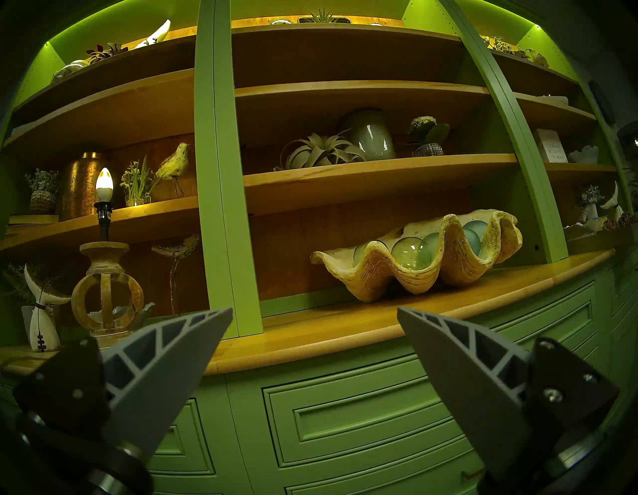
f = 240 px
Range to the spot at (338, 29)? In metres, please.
Approx. 0.664 m
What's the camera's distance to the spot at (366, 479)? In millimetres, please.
Approx. 332 mm
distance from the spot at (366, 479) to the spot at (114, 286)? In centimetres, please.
Approx. 59.2 cm
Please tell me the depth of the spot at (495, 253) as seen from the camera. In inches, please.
Approx. 19.4 in
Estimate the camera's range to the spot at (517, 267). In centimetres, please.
Approx. 69.0 cm
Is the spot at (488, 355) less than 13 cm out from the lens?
Yes
